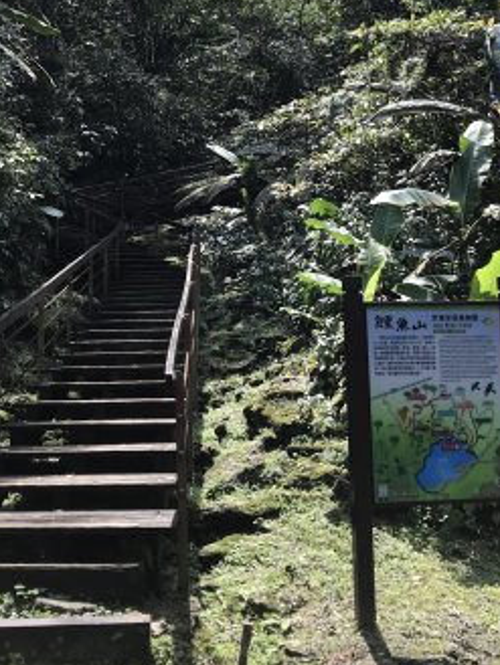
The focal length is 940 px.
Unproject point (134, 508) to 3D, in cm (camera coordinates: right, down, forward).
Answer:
(-74, 112, 616)

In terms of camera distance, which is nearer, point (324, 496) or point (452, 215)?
point (324, 496)

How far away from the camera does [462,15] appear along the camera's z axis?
11.2m

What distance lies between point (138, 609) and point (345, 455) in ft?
8.09

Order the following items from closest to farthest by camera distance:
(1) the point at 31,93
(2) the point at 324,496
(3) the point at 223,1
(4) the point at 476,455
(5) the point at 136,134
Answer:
(4) the point at 476,455 < (2) the point at 324,496 < (1) the point at 31,93 < (5) the point at 136,134 < (3) the point at 223,1

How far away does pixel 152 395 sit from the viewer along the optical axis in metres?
8.15

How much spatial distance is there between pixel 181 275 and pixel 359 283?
8871mm

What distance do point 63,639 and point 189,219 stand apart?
38.1ft

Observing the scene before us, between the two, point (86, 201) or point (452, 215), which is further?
point (86, 201)

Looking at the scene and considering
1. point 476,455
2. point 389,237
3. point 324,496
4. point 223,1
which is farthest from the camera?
point 223,1

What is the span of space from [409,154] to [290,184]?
2.11m

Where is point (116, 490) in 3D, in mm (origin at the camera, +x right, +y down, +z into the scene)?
(-847, 991, 6055)

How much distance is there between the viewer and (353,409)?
5.15 m

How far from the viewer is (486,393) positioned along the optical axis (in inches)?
210

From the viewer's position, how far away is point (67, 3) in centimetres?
2098

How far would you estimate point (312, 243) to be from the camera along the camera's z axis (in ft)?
35.3

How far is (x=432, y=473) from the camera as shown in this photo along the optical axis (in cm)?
525

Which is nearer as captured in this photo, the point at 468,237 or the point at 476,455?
the point at 476,455

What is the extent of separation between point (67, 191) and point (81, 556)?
10.6 metres

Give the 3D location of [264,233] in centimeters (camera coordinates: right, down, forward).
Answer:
(20, -141, 1330)

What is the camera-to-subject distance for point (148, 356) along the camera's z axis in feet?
30.1

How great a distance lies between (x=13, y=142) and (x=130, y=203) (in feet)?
24.1

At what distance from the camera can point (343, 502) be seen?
6.62 metres
